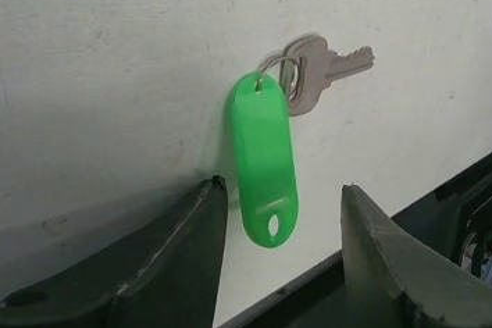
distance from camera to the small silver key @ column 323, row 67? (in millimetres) 175 millimetres
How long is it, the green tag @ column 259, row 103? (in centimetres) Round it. 5 centimetres
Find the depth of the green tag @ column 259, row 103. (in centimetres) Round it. 15 centimetres
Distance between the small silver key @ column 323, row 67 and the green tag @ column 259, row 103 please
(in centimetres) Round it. 3 centimetres
